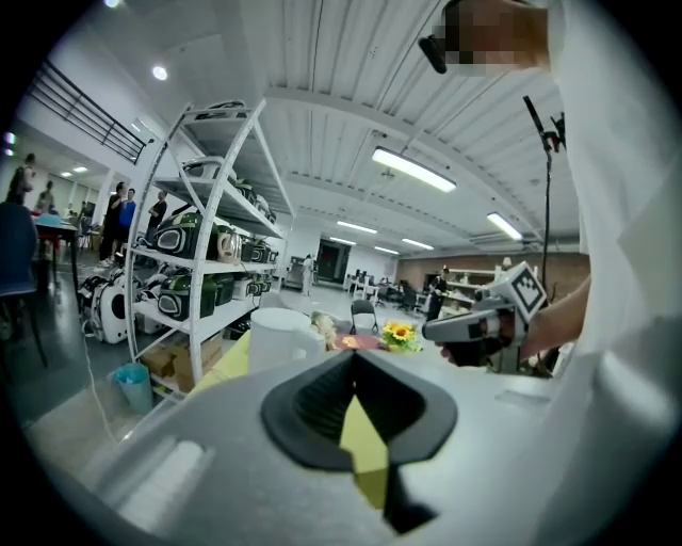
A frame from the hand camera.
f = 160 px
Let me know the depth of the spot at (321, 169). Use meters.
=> 2.73 metres
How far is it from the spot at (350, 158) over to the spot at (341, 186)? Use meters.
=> 0.93 metres
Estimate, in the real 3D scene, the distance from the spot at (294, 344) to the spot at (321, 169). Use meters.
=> 3.22 metres
